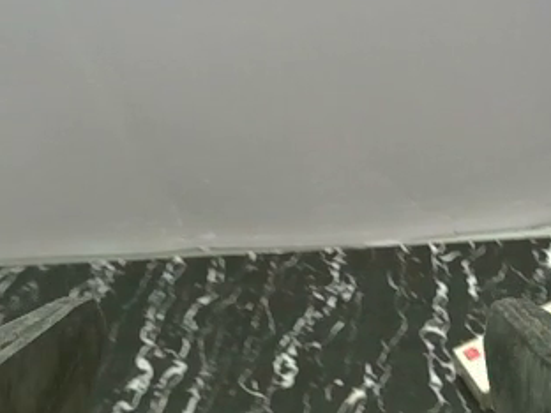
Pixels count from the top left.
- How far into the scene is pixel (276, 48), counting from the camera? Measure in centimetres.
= 72.9
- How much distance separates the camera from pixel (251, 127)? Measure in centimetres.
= 80.0
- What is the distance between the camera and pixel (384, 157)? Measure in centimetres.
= 78.3
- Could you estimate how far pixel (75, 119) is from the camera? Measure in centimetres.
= 85.6
